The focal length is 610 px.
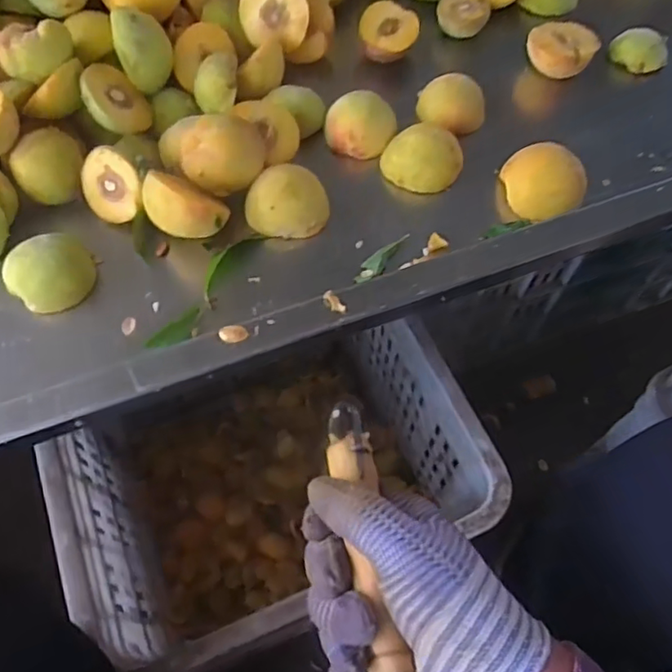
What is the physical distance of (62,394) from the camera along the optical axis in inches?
14.40

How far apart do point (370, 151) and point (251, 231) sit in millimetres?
125

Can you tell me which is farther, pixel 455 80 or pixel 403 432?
pixel 403 432

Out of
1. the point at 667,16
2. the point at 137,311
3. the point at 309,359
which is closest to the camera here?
the point at 137,311

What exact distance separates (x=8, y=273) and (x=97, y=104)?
0.505 ft

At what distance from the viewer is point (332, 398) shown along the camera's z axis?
81.3 centimetres

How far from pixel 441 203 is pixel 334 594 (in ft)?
1.120

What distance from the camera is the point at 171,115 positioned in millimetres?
530

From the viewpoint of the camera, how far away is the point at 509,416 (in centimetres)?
83.8

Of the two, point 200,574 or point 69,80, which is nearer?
point 69,80

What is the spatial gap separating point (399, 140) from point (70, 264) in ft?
0.906

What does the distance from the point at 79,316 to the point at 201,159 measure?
0.149 m

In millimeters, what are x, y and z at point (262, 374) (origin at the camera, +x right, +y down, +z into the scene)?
(-96, 51, 799)

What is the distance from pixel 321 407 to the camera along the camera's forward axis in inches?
31.90

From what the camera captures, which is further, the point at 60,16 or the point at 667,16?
the point at 667,16

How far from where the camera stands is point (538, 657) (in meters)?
0.263

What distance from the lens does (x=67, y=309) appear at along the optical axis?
45.6cm

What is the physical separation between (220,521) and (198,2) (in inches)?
21.56

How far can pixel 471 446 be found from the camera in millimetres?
531

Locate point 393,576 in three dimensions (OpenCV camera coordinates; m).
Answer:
(0.026, 0.107, 0.269)

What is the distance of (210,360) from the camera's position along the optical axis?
1.241 ft

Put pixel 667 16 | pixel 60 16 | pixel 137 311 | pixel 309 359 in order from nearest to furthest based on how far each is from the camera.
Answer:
pixel 137 311 → pixel 60 16 → pixel 667 16 → pixel 309 359

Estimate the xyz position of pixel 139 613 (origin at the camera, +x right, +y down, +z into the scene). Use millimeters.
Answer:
(-185, 262, 570)
